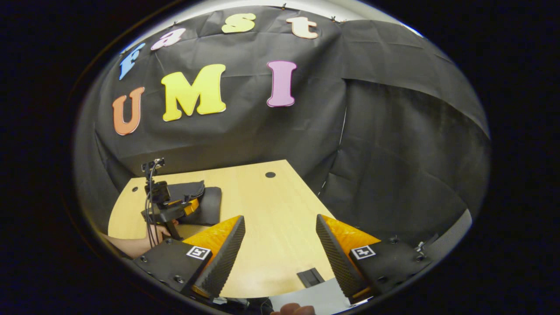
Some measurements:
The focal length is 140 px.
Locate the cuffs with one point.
Not in this picture.

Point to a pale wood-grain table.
column 271, row 236

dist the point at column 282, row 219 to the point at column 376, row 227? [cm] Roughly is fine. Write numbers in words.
Eighty-one centimetres.

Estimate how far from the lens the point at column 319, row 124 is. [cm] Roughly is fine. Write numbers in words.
Eighty-two centimetres.

